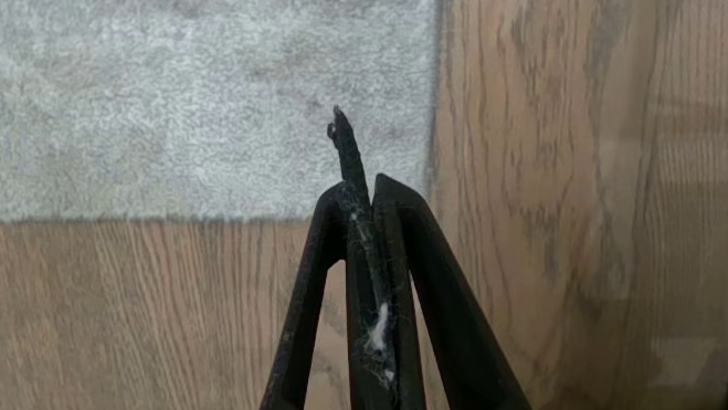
Estimate the depth separation of pixel (468, 227) relative to pixel (411, 2).
a: 0.044 metres
b: 0.071 metres
c: 0.114 metres
b
Range to pixel (424, 43)?
a: 0.653 metres
b: 0.445 metres
c: 0.303 metres
d: 0.958 metres
b
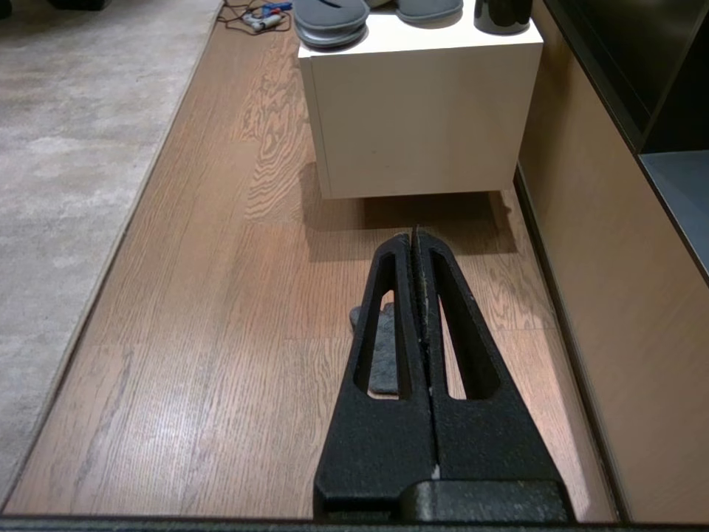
Estimate the depth separation of pixel (279, 38) relative to pixel (38, 219).
a: 2.372 metres
b: 1.104 metres
c: 0.514 metres
d: 5.097 metres
c
Range to pixel (78, 174)?
a: 0.478 metres
b: 0.297 metres
c: 0.770 metres
d: 1.240 metres
d
